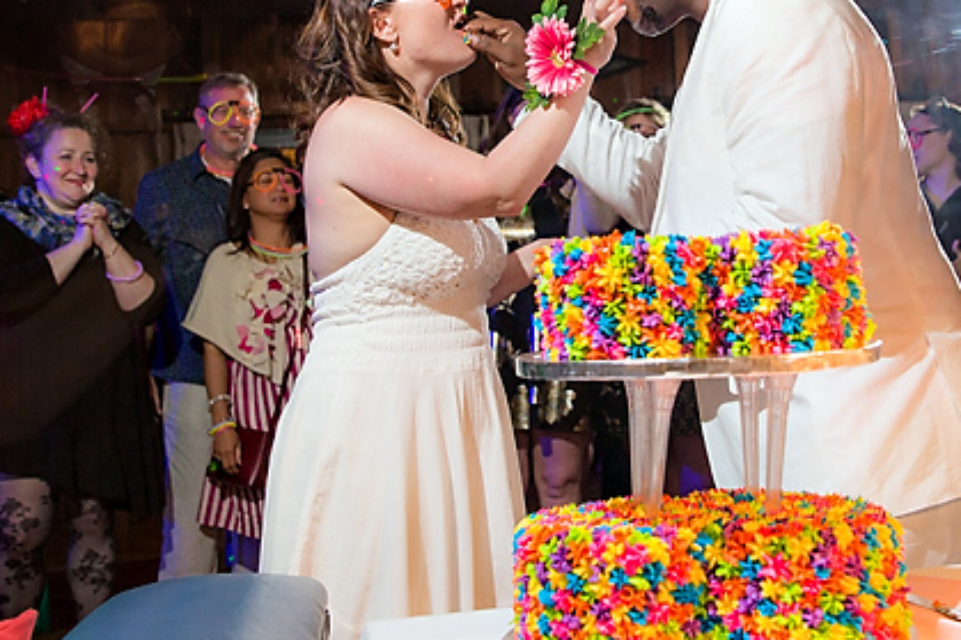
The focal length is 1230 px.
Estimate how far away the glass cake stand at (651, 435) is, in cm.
124.6
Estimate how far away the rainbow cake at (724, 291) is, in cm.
113.9
